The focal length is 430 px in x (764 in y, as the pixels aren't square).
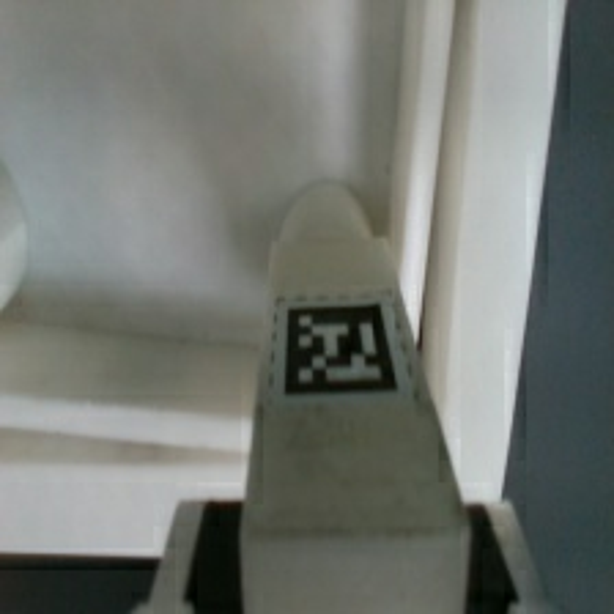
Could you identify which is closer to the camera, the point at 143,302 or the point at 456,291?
the point at 456,291

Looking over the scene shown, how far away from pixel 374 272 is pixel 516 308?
0.045m

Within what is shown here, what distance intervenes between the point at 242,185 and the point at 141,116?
1.27 inches

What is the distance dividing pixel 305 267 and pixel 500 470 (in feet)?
0.238

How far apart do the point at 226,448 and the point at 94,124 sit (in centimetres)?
6.9

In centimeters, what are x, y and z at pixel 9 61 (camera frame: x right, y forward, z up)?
(-9.0, 12.9, 4.0)

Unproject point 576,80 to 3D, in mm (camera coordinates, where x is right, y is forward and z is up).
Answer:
(80, 131, 38)

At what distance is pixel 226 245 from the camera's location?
0.141 meters

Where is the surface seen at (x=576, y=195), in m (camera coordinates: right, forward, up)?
(0.085, 0.140, 0.019)

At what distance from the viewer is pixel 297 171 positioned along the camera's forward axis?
13.5 cm

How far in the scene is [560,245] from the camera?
0.471 feet

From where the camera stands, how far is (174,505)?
13.4 cm

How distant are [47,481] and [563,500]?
0.181m

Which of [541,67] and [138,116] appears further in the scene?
[138,116]

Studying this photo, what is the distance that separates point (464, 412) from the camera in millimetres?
125

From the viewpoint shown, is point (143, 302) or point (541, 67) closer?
point (541, 67)

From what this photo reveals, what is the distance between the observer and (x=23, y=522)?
5.40 inches

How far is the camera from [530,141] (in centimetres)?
10.6

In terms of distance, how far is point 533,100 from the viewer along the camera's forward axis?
104 mm

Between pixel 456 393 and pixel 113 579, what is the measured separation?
143mm

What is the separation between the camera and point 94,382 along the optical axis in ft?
0.442
